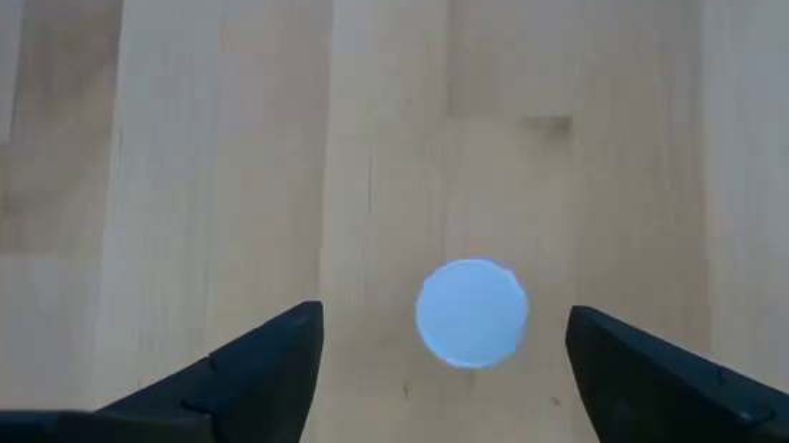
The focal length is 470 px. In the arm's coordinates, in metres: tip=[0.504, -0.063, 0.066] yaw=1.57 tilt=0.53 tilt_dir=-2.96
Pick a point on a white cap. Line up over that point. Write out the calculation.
White cap: at (473, 300)
Spot straight below the gripper: (448, 327)
Gap right in the image ≈ 0.007 m
Gap up in the image ≈ 0.006 m
Image right, in the arm's axes = (cos(yaw), sin(yaw)) = (cos(1.57), sin(1.57)) = (0.001, 1.000)
Image up, in the arm's axes = (-sin(yaw), cos(yaw)) = (-1.000, 0.001)
Move = gap right · image right + gap up · image up = 0.007 · (0.001, 1.000) + 0.006 · (-1.000, 0.001) = (-0.006, 0.007) m
Goal = tip + move = (0.504, -0.063) + (-0.006, 0.007) = (0.498, -0.056) m
Distance to move = √((-0.006)² + 0.007²) = 0.009 m
Lined up to begin with (within 0.02 m)? 0.009 < 0.02, so yes
